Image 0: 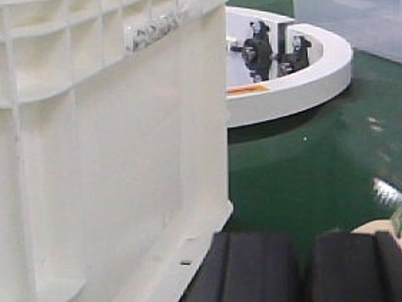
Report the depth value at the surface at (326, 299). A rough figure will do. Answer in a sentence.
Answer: The surface at (326, 299) is at a depth of 0.10 metres.
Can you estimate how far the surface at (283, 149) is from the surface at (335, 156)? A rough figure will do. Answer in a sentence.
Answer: As the crow flies, the surface at (335, 156) to the surface at (283, 149) is 0.05 metres.
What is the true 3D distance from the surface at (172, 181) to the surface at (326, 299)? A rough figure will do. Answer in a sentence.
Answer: The distance of the surface at (172, 181) from the surface at (326, 299) is about 0.37 metres.
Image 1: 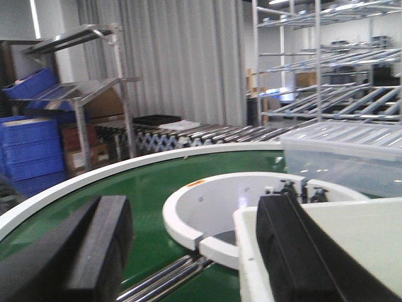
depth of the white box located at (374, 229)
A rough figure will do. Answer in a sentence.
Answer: From the viewpoint of this photo, the white box located at (374, 229) is 0.51 metres away.
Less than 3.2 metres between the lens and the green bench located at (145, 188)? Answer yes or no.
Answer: Yes.
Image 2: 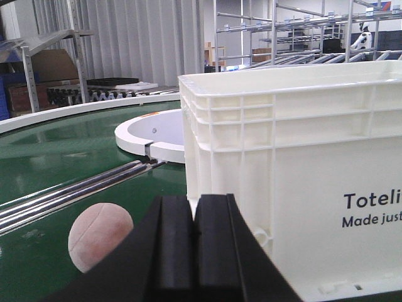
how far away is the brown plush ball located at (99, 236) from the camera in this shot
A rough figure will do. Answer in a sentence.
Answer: As far as I can tell, the brown plush ball located at (99, 236) is 0.37 metres from the camera.
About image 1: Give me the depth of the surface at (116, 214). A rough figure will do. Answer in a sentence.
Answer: From the lens, the surface at (116, 214) is about 0.11 metres away.
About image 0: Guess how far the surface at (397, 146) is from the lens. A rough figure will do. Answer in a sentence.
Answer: The camera is separated from the surface at (397, 146) by 0.70 metres.
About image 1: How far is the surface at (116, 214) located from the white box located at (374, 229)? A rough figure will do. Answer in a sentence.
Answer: The actual distance between the surface at (116, 214) and the white box located at (374, 229) is close to 0.53 metres.
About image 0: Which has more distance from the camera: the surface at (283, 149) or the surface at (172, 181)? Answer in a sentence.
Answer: As for the surface at (172, 181) and the surface at (283, 149), the farther away is the surface at (283, 149).
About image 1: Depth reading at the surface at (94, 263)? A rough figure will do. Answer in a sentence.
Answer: Seen from the camera, the surface at (94, 263) lies at a depth of 0.09 metres.
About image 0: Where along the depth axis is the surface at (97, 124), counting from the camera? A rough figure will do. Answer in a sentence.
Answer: Seen from the camera, the surface at (97, 124) lies at a depth of 0.34 metres.
